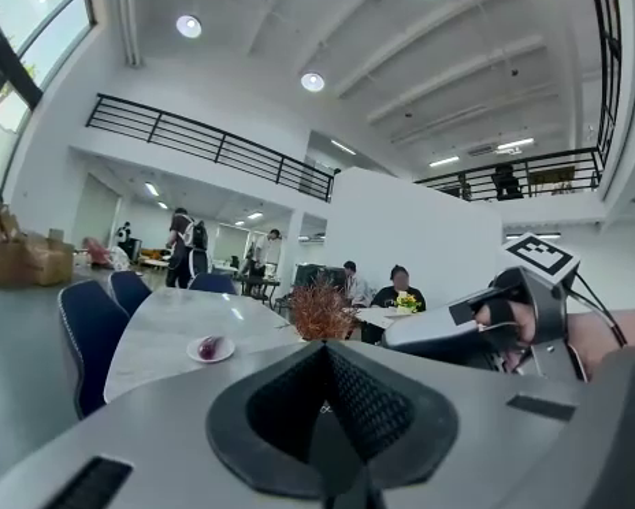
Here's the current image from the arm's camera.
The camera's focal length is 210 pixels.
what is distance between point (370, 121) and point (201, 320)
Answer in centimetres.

738.3 centimetres

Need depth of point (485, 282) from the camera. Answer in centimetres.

216.4 centimetres

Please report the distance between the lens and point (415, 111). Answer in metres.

5.242 metres

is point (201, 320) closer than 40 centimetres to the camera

no

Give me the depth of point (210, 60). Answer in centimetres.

345.3 centimetres

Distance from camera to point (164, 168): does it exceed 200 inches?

no

